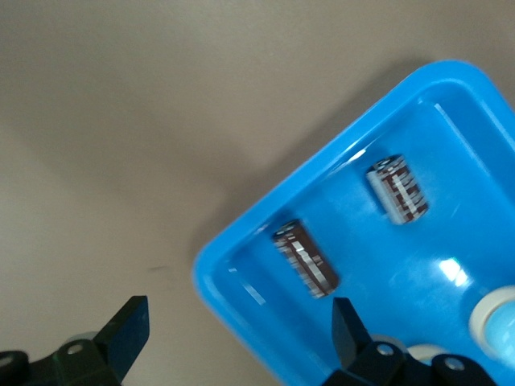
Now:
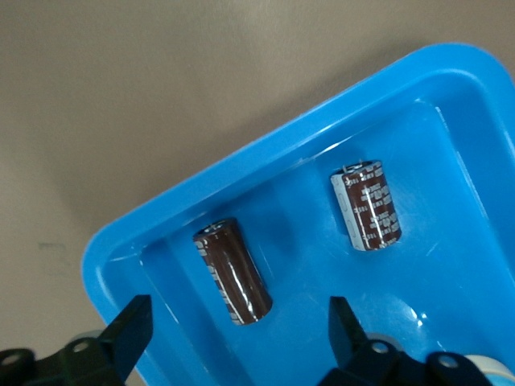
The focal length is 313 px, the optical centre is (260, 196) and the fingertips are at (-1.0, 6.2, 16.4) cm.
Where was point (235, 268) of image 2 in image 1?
[308, 256]
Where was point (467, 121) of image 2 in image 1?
[462, 111]
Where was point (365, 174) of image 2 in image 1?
[393, 168]
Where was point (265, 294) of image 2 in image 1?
[332, 271]
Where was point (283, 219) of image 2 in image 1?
[334, 212]
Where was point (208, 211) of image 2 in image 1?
[276, 218]
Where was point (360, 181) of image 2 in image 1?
[390, 174]
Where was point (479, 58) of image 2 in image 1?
[461, 68]
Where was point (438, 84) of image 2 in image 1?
[434, 91]
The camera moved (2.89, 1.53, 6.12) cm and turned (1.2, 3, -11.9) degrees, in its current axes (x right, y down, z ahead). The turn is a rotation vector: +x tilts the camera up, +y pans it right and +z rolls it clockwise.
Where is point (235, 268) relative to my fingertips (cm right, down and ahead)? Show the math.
Same point in image 1: (308, 256)
Lens distortion: small
Corrected for the turn = (308, 256) rotated by (-1.2, -3, 11.9) degrees = (278, 269)
Parallax in x = 278 − 235 = 43 px
Pixels from centre = 278 − 260 = 18 px
Depth = (focal length × move right − pixels from centre × move ahead) ÷ parallax = (313 × 2.89 − 18 × 6.12) ÷ 43 = (904.57 − 110.16) ÷ 43 = 794.41 ÷ 43 = 18.5 cm
Right of the camera = (x − centre x) × depth ÷ focal length = (235 − 260) × 18.5 ÷ 313 = -1.5 cm
Down from the camera = (y − centre y) × depth ÷ focal length = (268 − 196) × 18.5 ÷ 313 = 4.3 cm
Offset = (right, down, depth) − fingertips = (-1.5, 4.3, 18.5) − (-1.0, 6.2, 16.4) = (-0.5, -1.9, 2.1) cm
Between the fingers? no
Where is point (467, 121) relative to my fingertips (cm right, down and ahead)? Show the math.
Same point in image 1: (462, 111)
Lens distortion: small
Corrected for the turn = (462, 111) rotated by (-1.2, -3, 11.9) degrees = (451, 161)
Parallax in y = 161 − 121 = 40 px
Pixels from centre = 161 − 196 = -35 px
Depth = (focal length × move down − pixels from centre × move ahead) ÷ parallax = (313 × 1.53 − (-35) × 6.12) ÷ 40 = (478.89 − (-214.2)) ÷ 40 = 693.09 ÷ 40 = 17.3 cm
Right of the camera ≈ 11.6 cm
Down from the camera ≈ -4.2 cm
Offset = (right, down, depth) − fingertips = (11.6, -4.2, 17.3) − (-1.0, 6.2, 16.4) = (12.6, -10.4, 0.9) cm
Between the fingers? no
